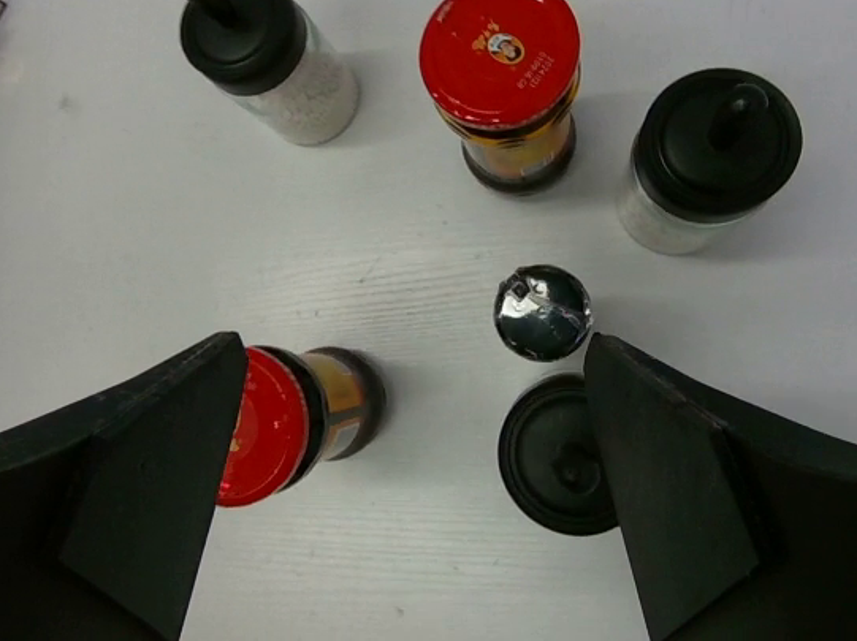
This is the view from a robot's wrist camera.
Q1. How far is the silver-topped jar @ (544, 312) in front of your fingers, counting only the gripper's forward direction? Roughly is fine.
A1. 7 cm

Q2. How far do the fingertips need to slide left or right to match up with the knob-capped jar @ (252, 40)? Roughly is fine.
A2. left by 8 cm

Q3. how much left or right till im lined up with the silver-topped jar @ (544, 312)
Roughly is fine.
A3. right by 5 cm

